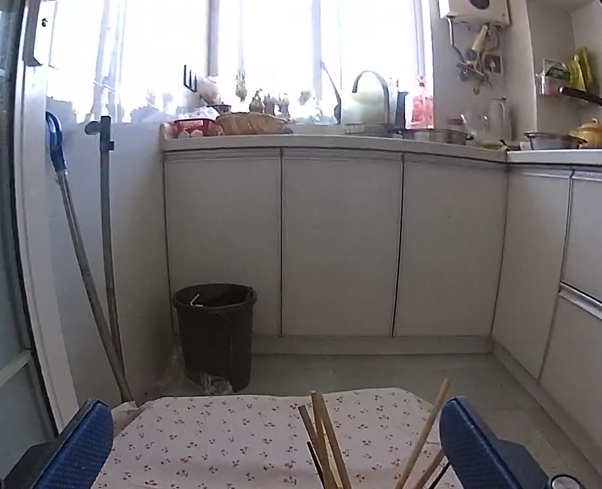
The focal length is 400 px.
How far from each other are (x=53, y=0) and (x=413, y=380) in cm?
137.1

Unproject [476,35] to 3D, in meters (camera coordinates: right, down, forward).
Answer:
(0.858, -1.039, 1.653)

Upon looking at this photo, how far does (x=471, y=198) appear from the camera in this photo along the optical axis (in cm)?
131.5

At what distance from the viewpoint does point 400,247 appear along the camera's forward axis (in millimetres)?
1348

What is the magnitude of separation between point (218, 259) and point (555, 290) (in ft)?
3.55

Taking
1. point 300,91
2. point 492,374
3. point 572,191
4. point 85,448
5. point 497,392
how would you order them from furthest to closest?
point 300,91 > point 492,374 > point 497,392 > point 572,191 > point 85,448

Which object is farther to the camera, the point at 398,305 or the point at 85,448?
the point at 398,305

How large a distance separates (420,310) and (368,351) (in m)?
0.24

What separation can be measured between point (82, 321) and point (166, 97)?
2.938 ft

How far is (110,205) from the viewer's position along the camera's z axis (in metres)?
0.92

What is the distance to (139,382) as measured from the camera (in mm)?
1037

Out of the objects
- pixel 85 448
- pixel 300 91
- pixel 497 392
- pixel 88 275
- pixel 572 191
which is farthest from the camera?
pixel 300 91

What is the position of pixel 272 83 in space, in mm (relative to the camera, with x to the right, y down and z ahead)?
(-131, -799, 1884)

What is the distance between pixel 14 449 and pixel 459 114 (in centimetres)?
199.7

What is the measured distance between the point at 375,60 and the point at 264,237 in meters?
1.16

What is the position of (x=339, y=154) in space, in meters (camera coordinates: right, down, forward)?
(0.126, -0.294, 1.297)

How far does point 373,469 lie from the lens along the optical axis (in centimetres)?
48.9

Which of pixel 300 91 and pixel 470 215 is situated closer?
pixel 470 215

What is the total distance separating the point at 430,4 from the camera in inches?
66.44

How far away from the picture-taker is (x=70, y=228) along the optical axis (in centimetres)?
64.0

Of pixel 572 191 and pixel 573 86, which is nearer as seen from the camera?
pixel 572 191

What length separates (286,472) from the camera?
0.48 meters

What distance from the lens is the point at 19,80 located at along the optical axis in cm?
38.5
